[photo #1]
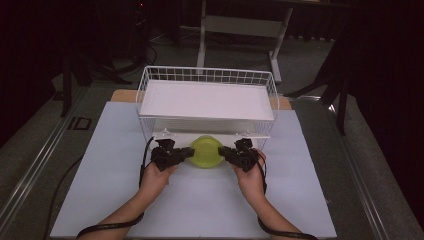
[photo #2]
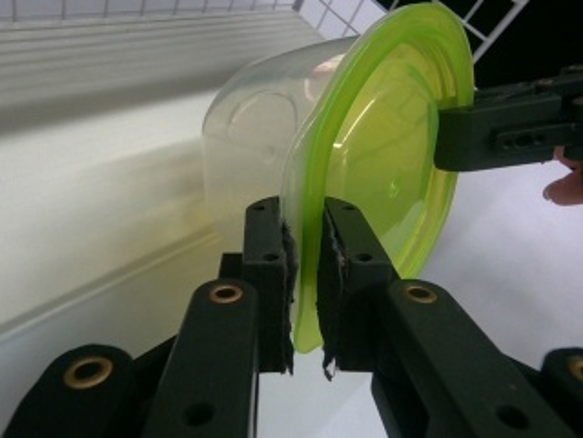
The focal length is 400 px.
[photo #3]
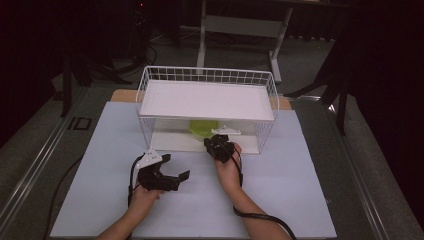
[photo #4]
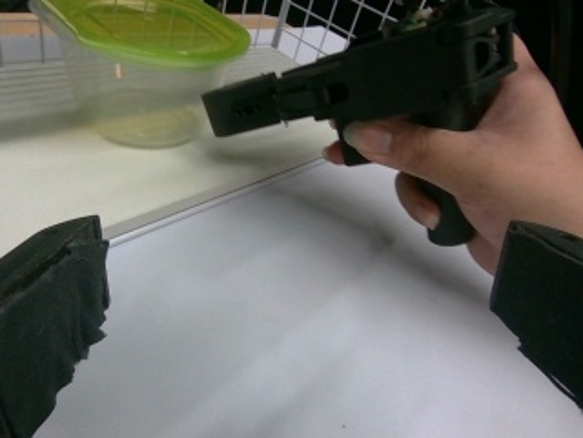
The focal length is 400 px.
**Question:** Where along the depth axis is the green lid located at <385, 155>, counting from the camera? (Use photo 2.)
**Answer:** 15.3cm or so.

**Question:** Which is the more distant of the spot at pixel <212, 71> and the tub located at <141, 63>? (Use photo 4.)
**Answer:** The spot at pixel <212, 71> is further away.

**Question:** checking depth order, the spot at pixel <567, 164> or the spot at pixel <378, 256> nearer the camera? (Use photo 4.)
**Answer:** Going with the spot at pixel <567, 164>.

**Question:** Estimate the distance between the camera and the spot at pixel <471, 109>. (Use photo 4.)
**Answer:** It's 17.2cm away.

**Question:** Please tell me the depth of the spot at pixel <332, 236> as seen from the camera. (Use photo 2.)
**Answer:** It's 9.1cm away.

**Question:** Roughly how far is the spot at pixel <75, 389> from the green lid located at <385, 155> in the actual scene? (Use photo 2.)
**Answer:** ~13.0cm

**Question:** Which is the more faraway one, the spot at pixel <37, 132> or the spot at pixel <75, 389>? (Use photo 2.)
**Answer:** The spot at pixel <37, 132> is more distant.

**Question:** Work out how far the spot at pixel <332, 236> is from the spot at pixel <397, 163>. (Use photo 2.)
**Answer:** roughly 8.1cm

